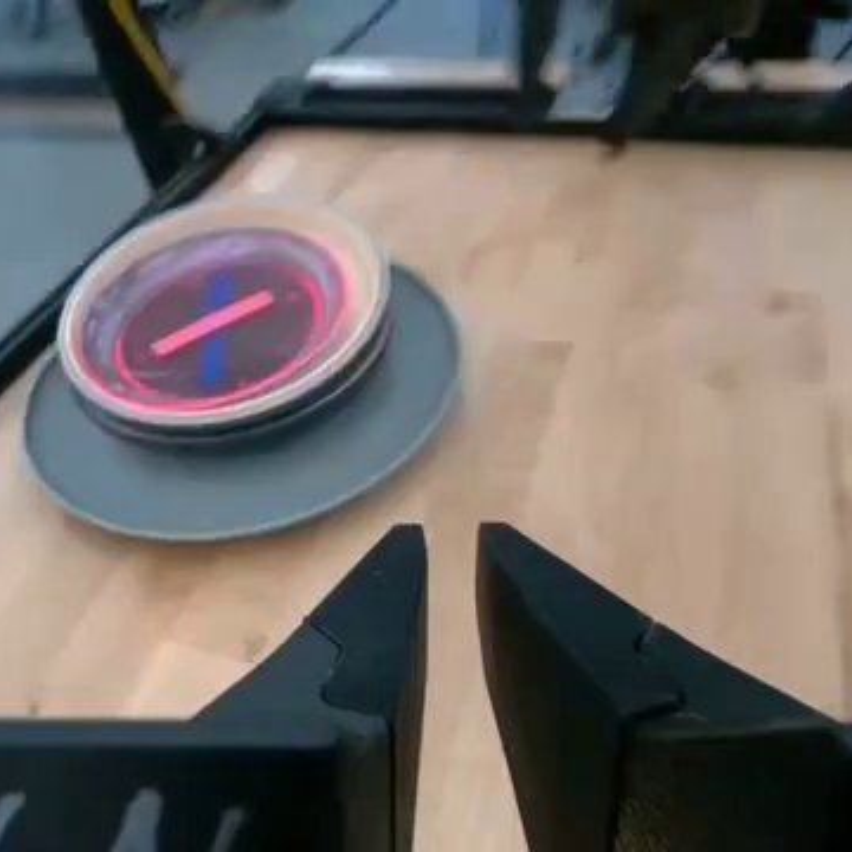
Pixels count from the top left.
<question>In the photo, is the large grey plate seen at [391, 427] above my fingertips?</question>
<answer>Yes.</answer>
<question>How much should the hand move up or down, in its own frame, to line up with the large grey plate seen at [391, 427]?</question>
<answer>Down by 3.4 in.</answer>
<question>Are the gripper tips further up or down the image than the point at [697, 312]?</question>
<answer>Down.</answer>
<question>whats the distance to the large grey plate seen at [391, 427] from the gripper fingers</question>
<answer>Approximately 12.6 in.</answer>
